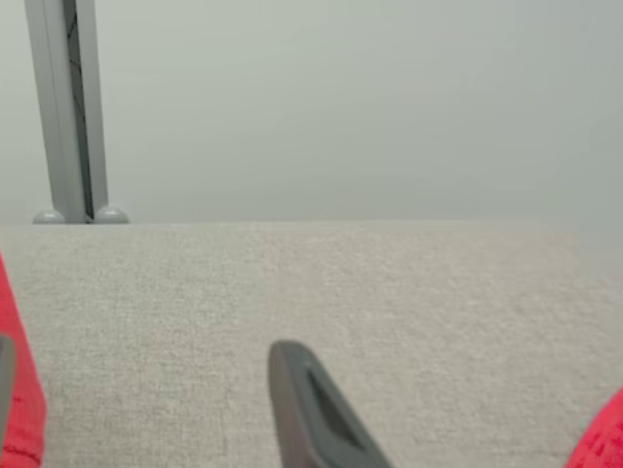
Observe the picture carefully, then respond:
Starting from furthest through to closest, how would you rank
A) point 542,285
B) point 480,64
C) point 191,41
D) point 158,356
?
point 480,64
point 191,41
point 542,285
point 158,356

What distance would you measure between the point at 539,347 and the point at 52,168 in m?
0.527

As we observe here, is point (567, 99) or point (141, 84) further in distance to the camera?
point (567, 99)

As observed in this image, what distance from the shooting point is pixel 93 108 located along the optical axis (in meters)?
0.659

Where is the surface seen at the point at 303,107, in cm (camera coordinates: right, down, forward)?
(-1.2, -12.7, 69.3)

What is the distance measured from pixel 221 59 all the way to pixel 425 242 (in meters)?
0.330

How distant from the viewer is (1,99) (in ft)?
2.078

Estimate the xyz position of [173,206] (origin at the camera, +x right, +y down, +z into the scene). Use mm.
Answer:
(-152, -32, 717)

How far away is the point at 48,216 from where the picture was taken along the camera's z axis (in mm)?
689

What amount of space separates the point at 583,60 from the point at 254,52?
12.35 inches

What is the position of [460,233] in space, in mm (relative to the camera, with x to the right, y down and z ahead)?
(90, 1, 449)

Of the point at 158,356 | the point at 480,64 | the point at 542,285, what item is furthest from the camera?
the point at 480,64

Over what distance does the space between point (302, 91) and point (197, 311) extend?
41.0 centimetres

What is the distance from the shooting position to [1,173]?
663 mm

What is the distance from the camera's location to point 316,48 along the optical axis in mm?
670

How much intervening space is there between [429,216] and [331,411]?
2.234 feet

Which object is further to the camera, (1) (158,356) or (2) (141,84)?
(2) (141,84)

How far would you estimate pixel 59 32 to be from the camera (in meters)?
0.624

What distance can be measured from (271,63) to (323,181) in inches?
5.36

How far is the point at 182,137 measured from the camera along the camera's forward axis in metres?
0.686

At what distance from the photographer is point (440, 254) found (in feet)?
1.351

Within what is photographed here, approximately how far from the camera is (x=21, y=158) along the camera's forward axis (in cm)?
66.1
